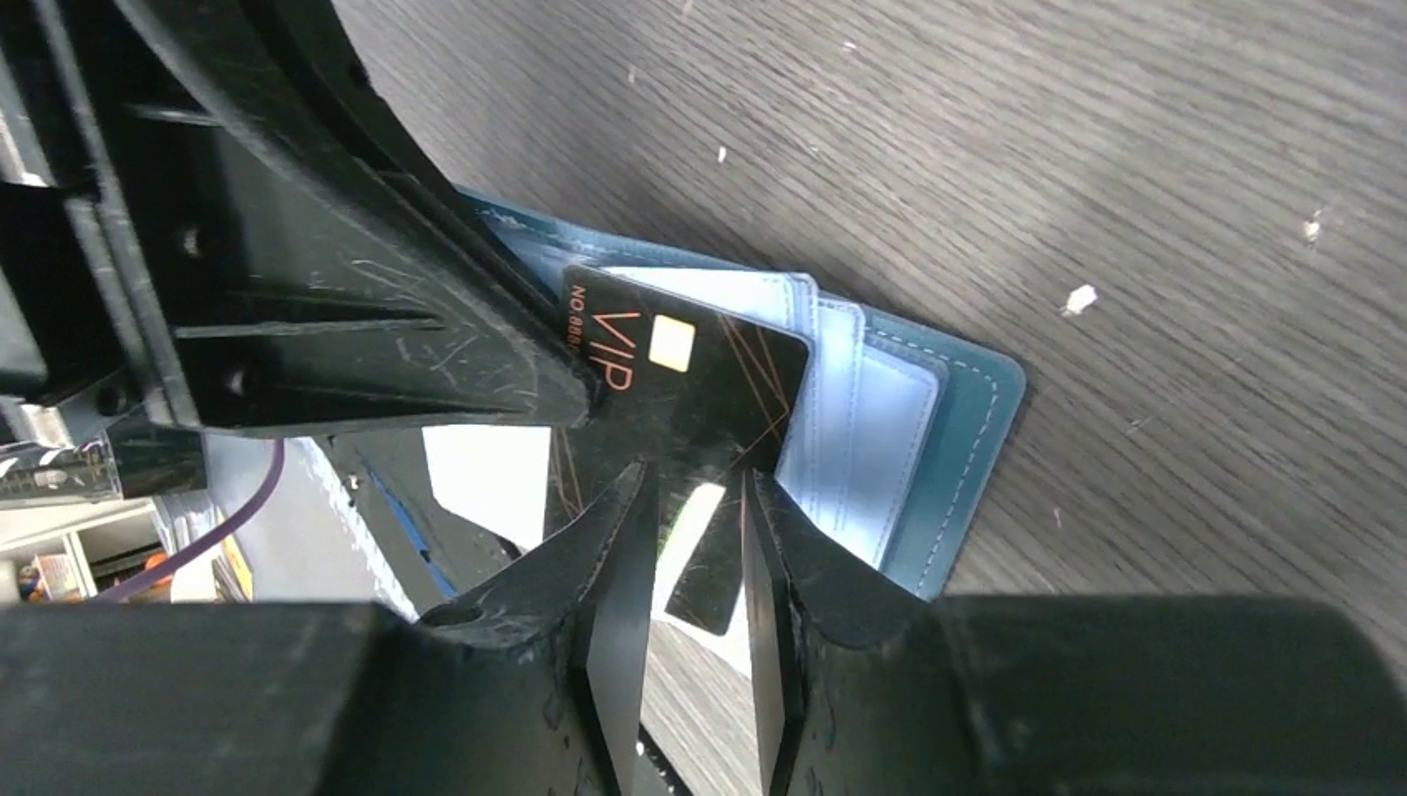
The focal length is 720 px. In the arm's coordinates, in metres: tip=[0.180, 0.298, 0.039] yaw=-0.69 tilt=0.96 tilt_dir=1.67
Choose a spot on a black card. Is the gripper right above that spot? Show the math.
Black card: at (701, 372)
Where the gripper would land: (718, 472)
Error right in the image: about -0.001 m
Error up in the image: about 0.022 m
Image right, in the arm's axes = (cos(yaw), sin(yaw)) = (cos(-0.69), sin(-0.69)) = (0.771, -0.637)
Image up, in the arm's axes = (-sin(yaw), cos(yaw)) = (0.637, 0.771)
Move = error right * image right + error up * image up = -0.001 * (0.771, -0.637) + 0.022 * (0.637, 0.771) = (0.013, 0.018) m
Target = tip + move = (0.180, 0.298) + (0.013, 0.018) = (0.193, 0.316) m
Distance to move = sqrt(0.013^2 + 0.018^2) = 0.022 m
Lined up (within 0.02 m)? 0.022 >= 0.02, so no
